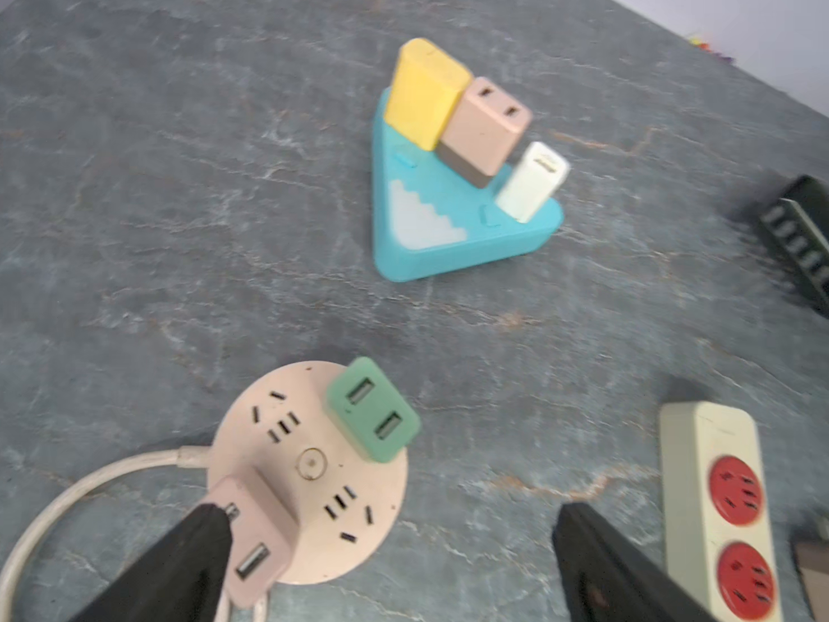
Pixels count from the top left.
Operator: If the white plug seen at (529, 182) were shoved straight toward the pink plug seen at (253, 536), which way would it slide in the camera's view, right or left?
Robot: Left.
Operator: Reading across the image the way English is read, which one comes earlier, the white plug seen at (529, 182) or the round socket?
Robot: The round socket.
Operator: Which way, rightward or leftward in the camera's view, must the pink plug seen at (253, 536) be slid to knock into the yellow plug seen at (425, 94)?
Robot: Rightward.
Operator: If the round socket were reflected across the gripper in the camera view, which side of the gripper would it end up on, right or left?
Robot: Right.
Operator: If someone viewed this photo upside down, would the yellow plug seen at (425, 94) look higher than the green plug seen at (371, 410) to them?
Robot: No.
